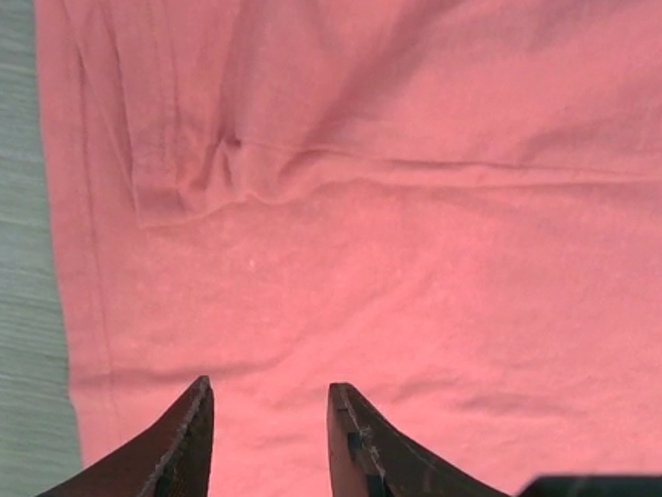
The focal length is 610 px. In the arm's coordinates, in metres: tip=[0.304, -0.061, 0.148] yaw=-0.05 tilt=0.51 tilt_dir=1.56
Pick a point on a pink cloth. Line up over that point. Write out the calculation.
Pink cloth: pixel (513, 145)
Going straight down, the gripper lands at: (282, 251)
Error right in the picture ≈ 0.096 m
Error up in the picture ≈ 0.049 m
Picture right, in the arm's axes = (cos(yaw), sin(yaw)) = (cos(-0.05), sin(-0.05)) = (0.999, -0.050)
Picture up, in the arm's axes = (-sin(yaw), cos(yaw)) = (0.050, 0.999)
Move = error right × picture right + error up × picture up = 0.096 × (0.999, -0.050) + 0.049 × (0.050, 0.999) = (0.098, 0.044) m
New position = tip + move = (0.304, -0.061) + (0.098, 0.044) = (0.402, -0.017) m
Distance to move = √(0.098² + 0.044²) = 0.107 m
Already lined up (within 0.02 m)? 0.107 ≥ 0.02, so no
